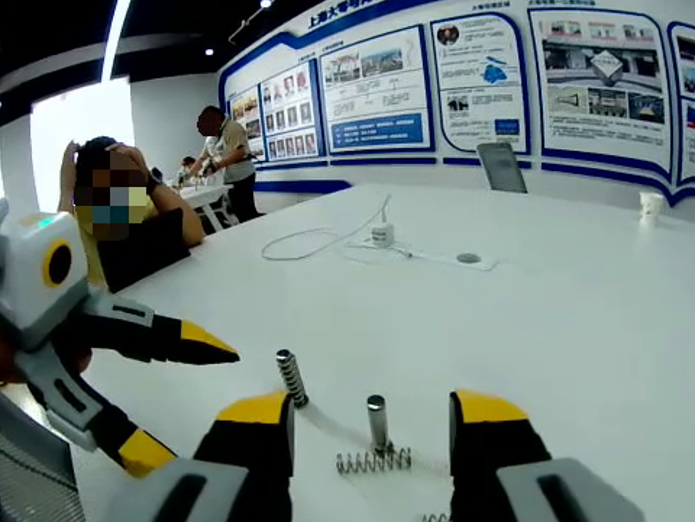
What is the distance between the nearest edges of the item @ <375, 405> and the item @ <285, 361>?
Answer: roughly 7.4 cm
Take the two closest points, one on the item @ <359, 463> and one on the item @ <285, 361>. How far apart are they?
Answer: roughly 6.1 cm
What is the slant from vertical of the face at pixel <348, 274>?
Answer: roughly 90 degrees
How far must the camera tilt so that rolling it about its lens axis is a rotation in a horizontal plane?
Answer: roughly 68 degrees
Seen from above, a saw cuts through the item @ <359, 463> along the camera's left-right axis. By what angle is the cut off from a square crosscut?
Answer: roughly 84 degrees
